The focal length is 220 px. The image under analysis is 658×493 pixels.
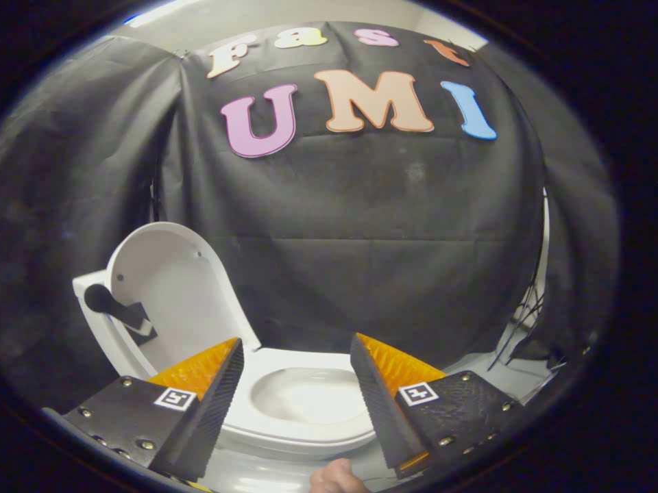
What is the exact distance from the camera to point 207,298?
461 mm

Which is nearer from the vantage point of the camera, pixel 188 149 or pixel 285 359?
pixel 285 359

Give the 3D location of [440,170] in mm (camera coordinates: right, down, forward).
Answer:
(350, -268, 596)

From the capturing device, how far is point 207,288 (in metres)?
0.470

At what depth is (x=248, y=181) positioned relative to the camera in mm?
700

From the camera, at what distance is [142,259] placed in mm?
290

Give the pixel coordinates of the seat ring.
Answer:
[299, 427]

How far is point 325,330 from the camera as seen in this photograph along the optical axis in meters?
0.724

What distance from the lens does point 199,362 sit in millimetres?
91

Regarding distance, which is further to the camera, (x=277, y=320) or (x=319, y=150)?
(x=277, y=320)

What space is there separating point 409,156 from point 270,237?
21.00 inches

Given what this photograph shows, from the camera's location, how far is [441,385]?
7.0 centimetres

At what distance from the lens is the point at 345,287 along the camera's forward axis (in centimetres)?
68.9

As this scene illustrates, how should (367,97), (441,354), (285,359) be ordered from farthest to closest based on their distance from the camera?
(441,354), (367,97), (285,359)

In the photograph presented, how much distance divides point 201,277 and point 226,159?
20.32 inches

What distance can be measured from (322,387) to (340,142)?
77.4 cm

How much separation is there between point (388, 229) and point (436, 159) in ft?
0.999

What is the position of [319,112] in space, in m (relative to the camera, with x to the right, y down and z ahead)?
(-0.014, -0.502, 0.612)
